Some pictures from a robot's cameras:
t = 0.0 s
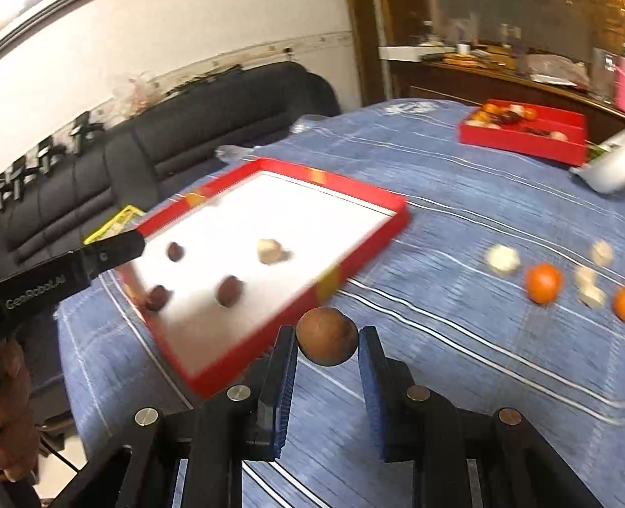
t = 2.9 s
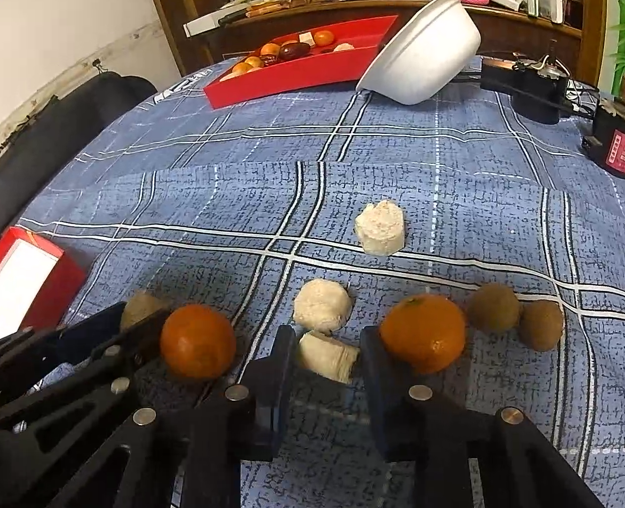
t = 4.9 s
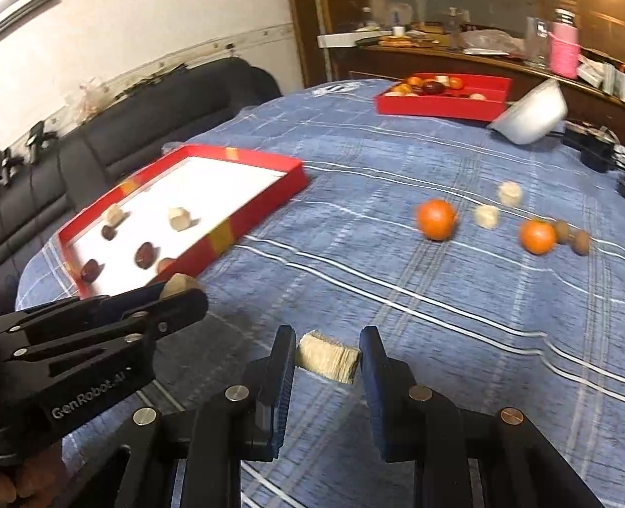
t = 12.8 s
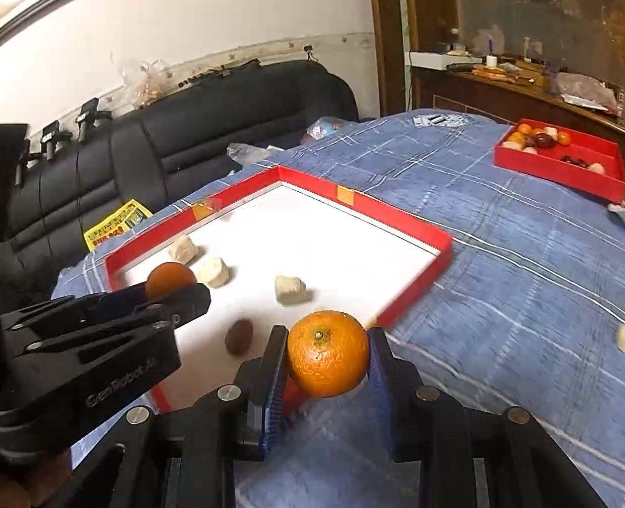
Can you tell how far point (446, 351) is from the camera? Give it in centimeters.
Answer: 19.3 cm
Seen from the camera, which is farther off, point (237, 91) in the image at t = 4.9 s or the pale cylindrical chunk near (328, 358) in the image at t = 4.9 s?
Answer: point (237, 91) in the image at t = 4.9 s
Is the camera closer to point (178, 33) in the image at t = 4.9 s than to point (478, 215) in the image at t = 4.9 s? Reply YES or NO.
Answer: NO
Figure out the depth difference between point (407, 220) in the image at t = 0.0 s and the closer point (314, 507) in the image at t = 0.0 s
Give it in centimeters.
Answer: 17.8 cm
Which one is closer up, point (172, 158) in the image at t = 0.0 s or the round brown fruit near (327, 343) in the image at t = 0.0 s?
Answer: the round brown fruit near (327, 343) in the image at t = 0.0 s
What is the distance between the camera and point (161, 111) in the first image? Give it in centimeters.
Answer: 105.7 cm
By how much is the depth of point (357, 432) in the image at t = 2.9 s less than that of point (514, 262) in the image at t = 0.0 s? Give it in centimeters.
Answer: 11.9 cm
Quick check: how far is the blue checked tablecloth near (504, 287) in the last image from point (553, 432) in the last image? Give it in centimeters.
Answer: 13.3 cm
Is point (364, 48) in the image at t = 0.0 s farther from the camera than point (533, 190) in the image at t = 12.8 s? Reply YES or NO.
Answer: YES
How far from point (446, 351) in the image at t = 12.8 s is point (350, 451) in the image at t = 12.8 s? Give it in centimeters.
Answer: 9.7 cm
